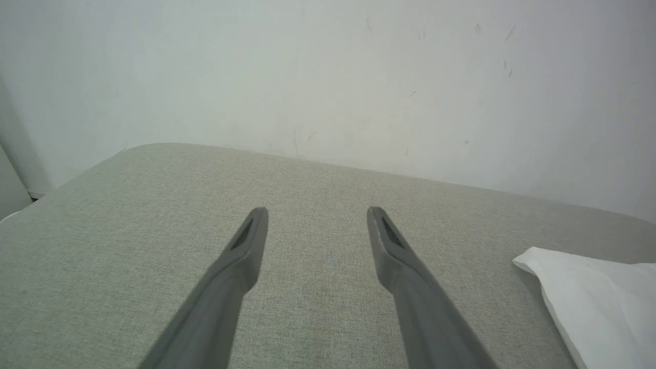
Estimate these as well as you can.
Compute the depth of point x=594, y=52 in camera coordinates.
About 45.8 cm.
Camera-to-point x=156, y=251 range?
About 23.3 cm.
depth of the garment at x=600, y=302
About 22.6 cm.
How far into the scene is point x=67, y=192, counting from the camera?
About 30.4 cm.
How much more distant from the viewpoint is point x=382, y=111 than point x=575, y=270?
About 30.5 cm.
